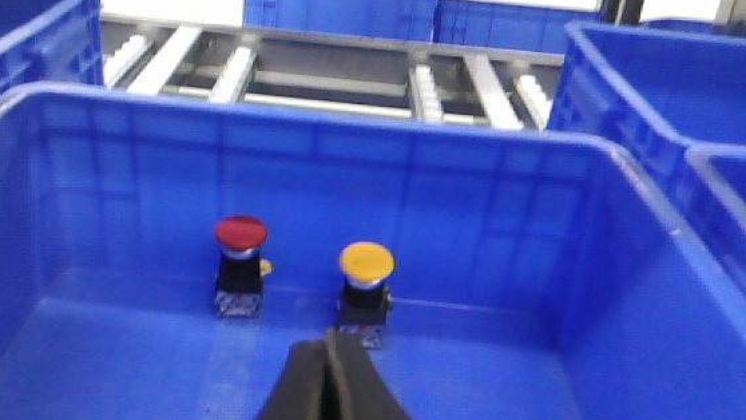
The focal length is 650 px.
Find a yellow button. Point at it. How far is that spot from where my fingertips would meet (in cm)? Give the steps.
Where the fingertips would meet: at (327, 385), depth ≈ 11.7 cm
Yellow button: at (364, 261), depth ≈ 44.7 cm
Ahead = object depth - fingertip depth = 44.7 - 11.7 = 33.0 cm
Right of the fingertips ≈ 2.7 cm
Down from the fingertips ≈ 0.5 cm
Straight-line distance = √(ahead² + right² + down²) = √(33.0² + 2.7² + 0.5²) = 33.1 cm
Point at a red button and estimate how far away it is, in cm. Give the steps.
Location: (235, 232)
Edge pixels: (215, 233), (266, 233)
Apparent size = 266 - 215 = 51 px
True size ≈ 3.6 cm
Depth = focal length × true size / apparent size = 650 × 3.6 / 51 = 45.9 cm
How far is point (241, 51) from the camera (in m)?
1.090
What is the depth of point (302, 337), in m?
0.487
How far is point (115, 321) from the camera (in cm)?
48.7
